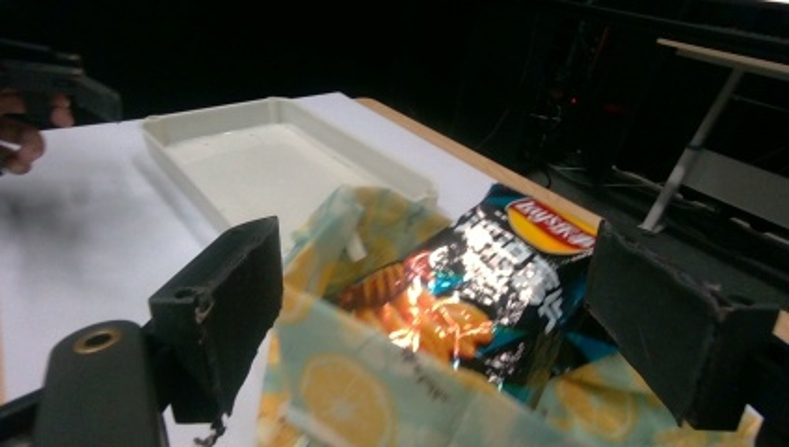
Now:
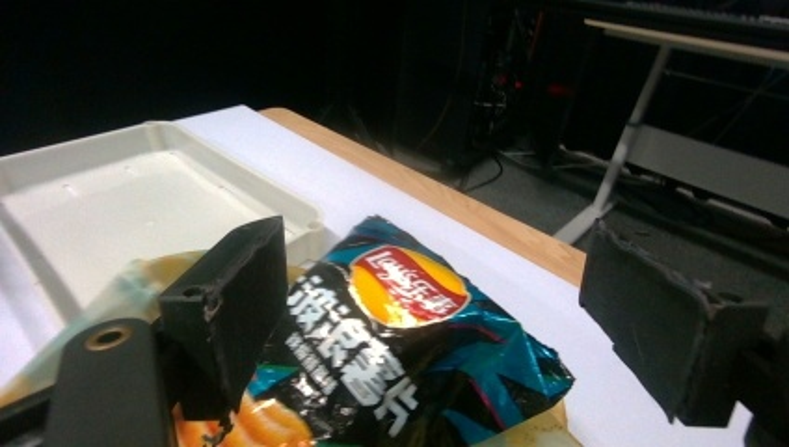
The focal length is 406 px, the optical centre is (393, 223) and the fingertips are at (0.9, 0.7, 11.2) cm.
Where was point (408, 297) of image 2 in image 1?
[557, 233]
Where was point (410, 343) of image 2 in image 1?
[563, 264]
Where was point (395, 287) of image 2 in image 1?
[544, 226]
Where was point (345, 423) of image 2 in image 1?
[516, 313]
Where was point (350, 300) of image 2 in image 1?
[512, 230]
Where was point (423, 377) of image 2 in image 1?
[567, 294]
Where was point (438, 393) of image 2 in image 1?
[571, 313]
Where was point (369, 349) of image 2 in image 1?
[532, 264]
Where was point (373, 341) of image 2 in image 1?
[534, 259]
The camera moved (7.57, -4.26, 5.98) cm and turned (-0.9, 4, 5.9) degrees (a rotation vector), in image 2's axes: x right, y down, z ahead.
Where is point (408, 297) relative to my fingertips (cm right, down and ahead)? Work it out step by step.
In image 1: (557, 233)
Lens distortion: small
Without the rotation = (557, 233) rotated by (0.9, -4, -5.9) degrees = (525, 211)
Shift in x = 525 - 408 = 117 px
Pixels from centre = 525 - 393 = 132 px
Depth = (focal length * move right - pixels from centre * move ahead) / shift = (406 * 7.57 - 132 * 5.98) / 117 = (3073.42 - 789.36) / 117 = 2284.06 / 117 = 19.5 cm
Right of the camera = (x - centre x) * depth / focal length = (408 - 393) * 19.5 / 406 = 0.7 cm
Down from the camera = (y - centre y) * depth / focal length = (297 - 223) * 19.5 / 406 = 3.6 cm
Offset = (right, down, depth) - fingertips = (0.7, 3.6, 19.5) - (0.9, 0.7, 11.2) = (-0.2, 2.9, 8.3) cm
Between the fingers? no
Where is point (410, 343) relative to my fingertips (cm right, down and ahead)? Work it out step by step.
In image 1: (563, 264)
Lens distortion: small
Without the rotation = (563, 264) rotated by (0.9, -4, -5.9) degrees = (533, 241)
Shift in x = 533 - 410 = 123 px
Pixels from centre = 533 - 393 = 140 px
Depth = (focal length * move right - pixels from centre * move ahead) / shift = (406 * 7.57 - 140 * 5.98) / 123 = (3073.42 - 837.2) / 123 = 2236.22 / 123 = 18.2 cm
Right of the camera = (x - centre x) * depth / focal length = (410 - 393) * 18.2 / 406 = 0.8 cm
Down from the camera = (y - centre y) * depth / focal length = (343 - 223) * 18.2 / 406 = 5.4 cm
Offset = (right, down, depth) - fingertips = (0.8, 5.4, 18.2) - (0.9, 0.7, 11.2) = (-0.1, 4.7, 7.0) cm
Between the fingers? no
